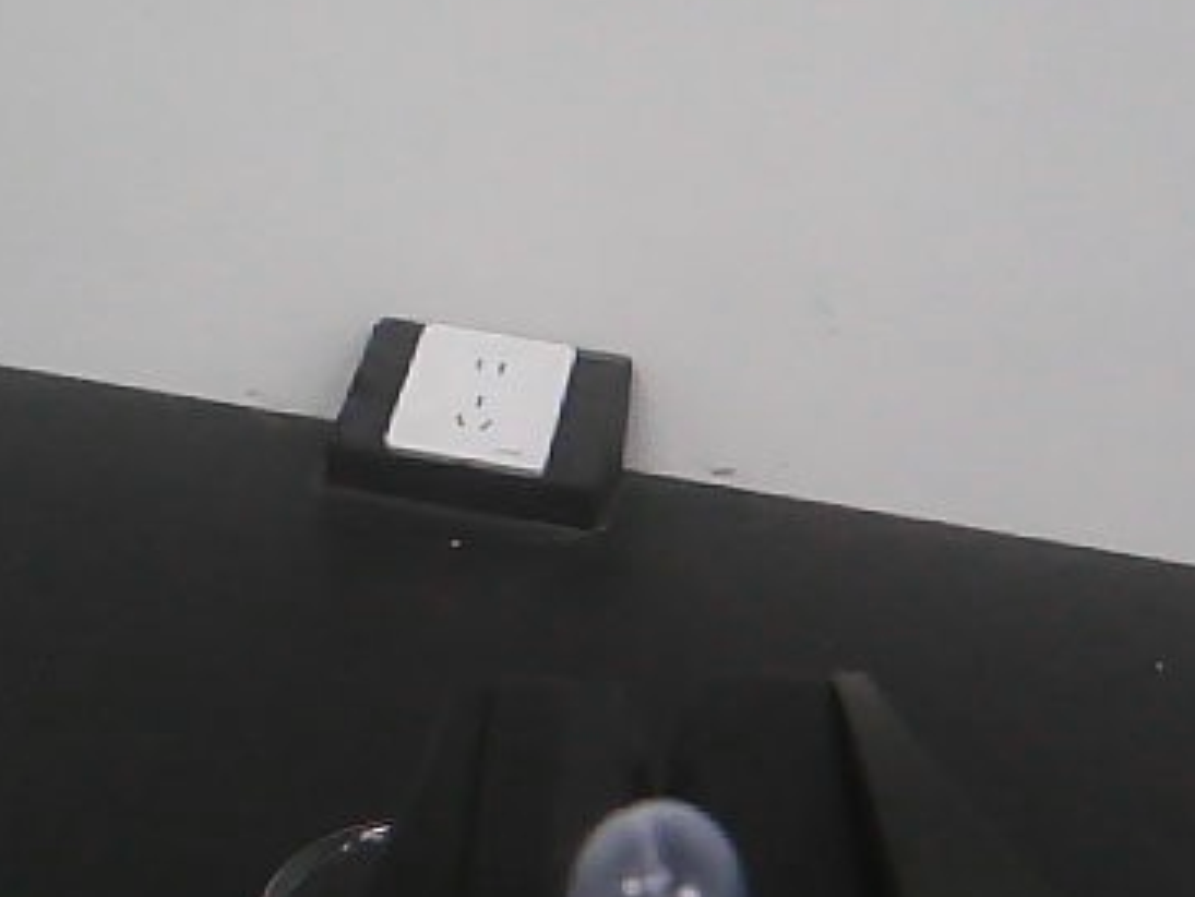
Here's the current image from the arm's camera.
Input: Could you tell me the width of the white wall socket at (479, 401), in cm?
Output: Around 8.3 cm across.
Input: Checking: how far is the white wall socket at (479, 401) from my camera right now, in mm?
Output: The white wall socket at (479, 401) sits about 846 mm away.
